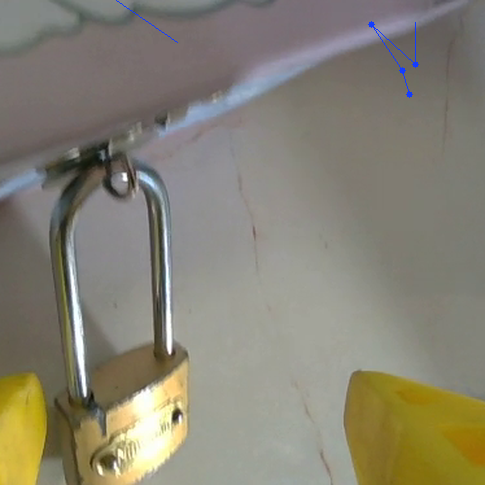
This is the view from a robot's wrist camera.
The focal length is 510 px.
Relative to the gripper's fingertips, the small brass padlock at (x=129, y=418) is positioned 13 mm to the left, 11 mm down and 5 mm forward.
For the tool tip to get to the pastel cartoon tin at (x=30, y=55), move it 16 mm to the left, 64 mm up and 21 mm back.
